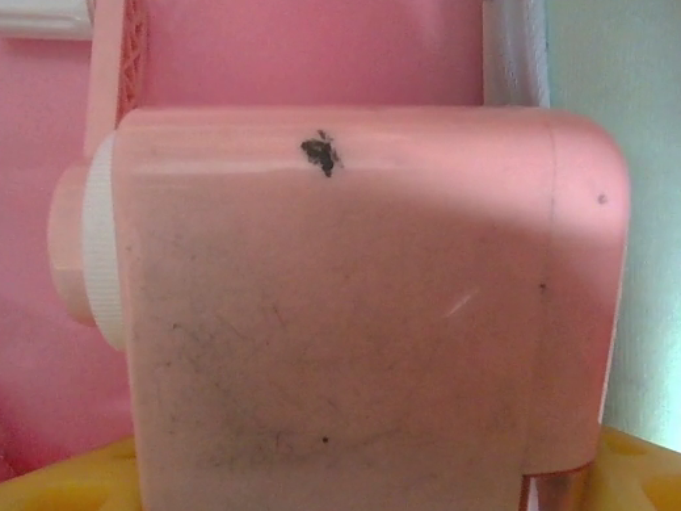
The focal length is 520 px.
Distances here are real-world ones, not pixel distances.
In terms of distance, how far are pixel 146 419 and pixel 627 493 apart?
61 millimetres

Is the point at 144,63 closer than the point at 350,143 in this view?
No

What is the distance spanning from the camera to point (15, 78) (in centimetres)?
11.8

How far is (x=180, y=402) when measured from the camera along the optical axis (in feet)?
0.200

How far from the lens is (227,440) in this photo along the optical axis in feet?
0.203

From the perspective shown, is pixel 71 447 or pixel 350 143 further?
pixel 71 447

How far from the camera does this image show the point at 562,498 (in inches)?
2.68

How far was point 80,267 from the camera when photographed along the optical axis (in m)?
0.068

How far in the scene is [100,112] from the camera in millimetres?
102

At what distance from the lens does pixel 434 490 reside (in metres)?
0.064

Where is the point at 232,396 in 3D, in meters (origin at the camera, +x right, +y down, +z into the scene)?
(-0.013, 0.016, 0.061)

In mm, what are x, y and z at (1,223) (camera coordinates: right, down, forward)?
(-77, -7, 121)

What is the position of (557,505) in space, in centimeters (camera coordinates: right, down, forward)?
(3.0, 3.4, 6.9)

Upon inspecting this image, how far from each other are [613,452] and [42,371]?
123mm

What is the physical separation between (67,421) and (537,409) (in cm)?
11.4

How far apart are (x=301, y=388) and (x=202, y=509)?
20mm

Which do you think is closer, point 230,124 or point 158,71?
point 230,124

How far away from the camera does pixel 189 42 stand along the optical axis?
12.2 cm

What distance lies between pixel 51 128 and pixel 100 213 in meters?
0.069

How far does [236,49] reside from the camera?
12.4cm
